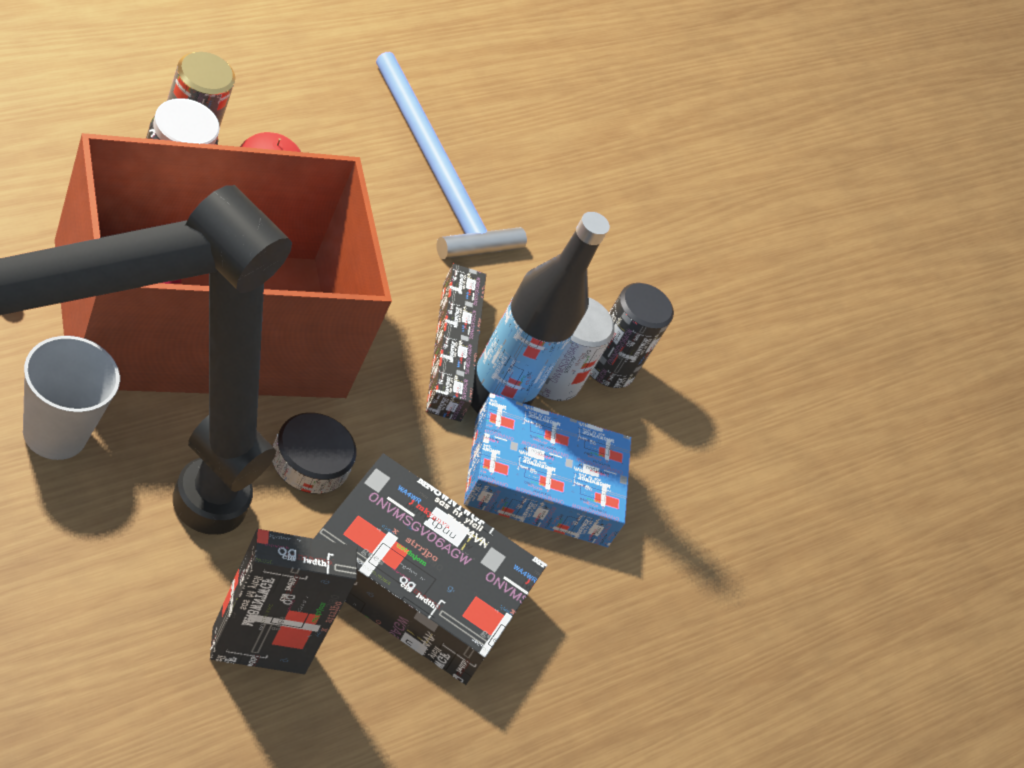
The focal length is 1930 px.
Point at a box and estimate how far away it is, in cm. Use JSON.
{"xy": [456, 343], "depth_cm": 215.8}
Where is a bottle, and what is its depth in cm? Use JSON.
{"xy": [539, 320], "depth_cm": 202.8}
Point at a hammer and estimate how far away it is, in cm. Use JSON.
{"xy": [447, 176], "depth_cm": 233.8}
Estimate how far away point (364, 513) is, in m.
1.946
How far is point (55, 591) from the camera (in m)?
1.841
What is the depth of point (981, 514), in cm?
233.8
